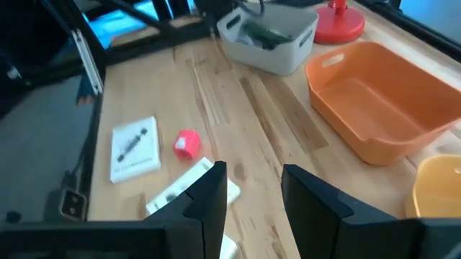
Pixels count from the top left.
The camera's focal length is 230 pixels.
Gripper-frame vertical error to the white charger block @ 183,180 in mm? down: 144 mm
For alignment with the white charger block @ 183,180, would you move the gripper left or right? left
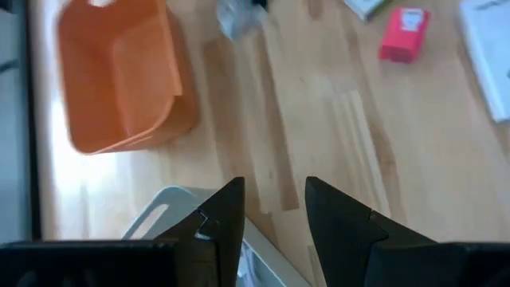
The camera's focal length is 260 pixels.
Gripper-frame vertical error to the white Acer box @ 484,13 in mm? up: 89 mm
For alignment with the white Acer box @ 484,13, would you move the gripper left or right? right
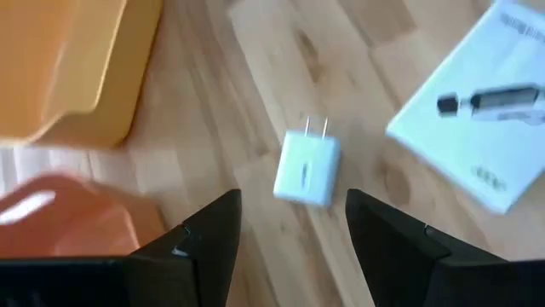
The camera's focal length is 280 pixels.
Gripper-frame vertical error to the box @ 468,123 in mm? up: 16 mm
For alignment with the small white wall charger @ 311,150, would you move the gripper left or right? right
